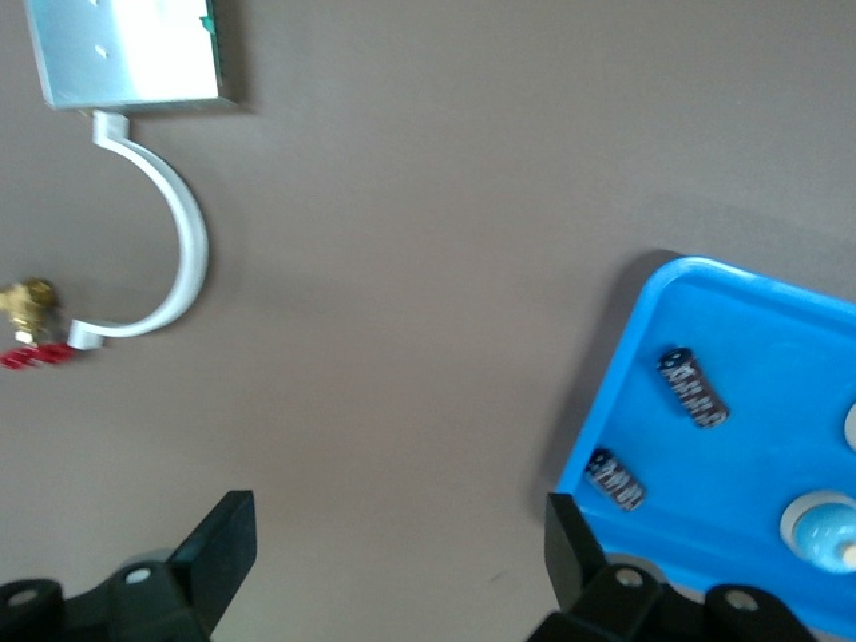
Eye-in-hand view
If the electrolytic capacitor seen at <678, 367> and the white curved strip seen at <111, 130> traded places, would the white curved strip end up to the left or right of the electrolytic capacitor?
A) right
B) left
A

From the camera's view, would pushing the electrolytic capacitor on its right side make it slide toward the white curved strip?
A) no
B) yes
B

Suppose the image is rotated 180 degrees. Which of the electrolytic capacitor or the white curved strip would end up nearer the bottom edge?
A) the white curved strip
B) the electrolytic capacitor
A

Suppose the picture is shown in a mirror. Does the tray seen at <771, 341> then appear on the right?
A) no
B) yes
A

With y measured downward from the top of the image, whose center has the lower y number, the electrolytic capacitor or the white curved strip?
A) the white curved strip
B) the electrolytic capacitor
A

